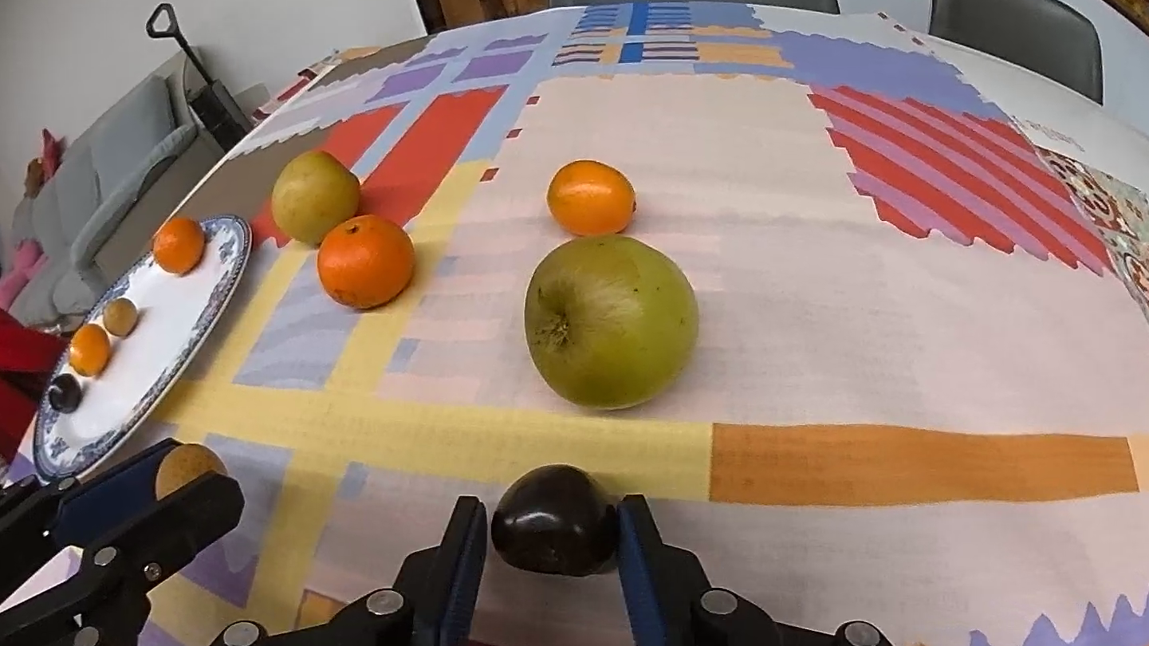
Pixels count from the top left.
(1) In a horizontally flipped copy of this photo, which side of the tan round fruit near (185, 463) would the green fruit near (611, 309) be on: left or right?
A: left
B: right
Solution: A: left
(2) Which way should I push the green fruit near (611, 309) to get it closer to the tan round fruit near (185, 463): left or right, from the camera's view?
A: right
B: left
Solution: B: left
(3) If the robot collected items in top-down order as shown in the photo, which of the tan round fruit near (185, 463) or the green fruit near (611, 309) would be collected earlier?
A: the green fruit
B: the tan round fruit
Solution: A: the green fruit
(4) Scanning upward from the bottom edge of the image, which of the tan round fruit near (185, 463) or the green fruit near (611, 309) do you hit last?
A: the green fruit
B: the tan round fruit
Solution: A: the green fruit
